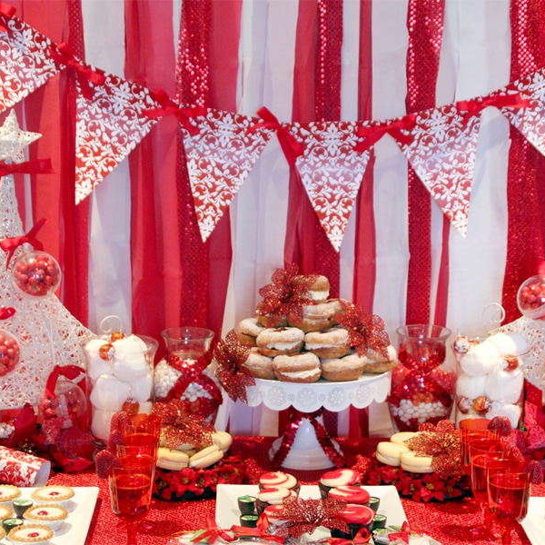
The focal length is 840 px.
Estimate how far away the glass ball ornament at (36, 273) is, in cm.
196.5
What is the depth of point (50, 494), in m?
1.743
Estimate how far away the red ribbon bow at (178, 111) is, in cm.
212.1
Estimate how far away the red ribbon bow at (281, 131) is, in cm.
214.5
